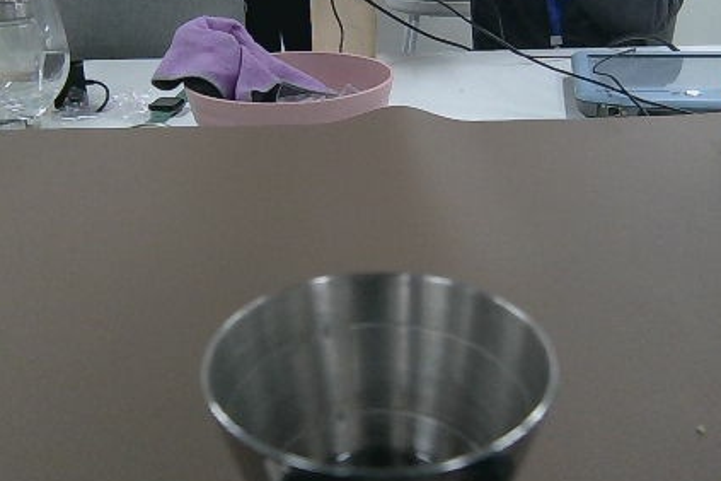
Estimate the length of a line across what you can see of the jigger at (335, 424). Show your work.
True size ≈ 3.7 cm
Endpoints: (222, 424), (536, 424)
Size in the image = 536 - 222 = 314 px
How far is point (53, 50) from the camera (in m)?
0.66
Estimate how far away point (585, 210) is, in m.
0.43
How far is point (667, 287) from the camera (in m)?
0.35
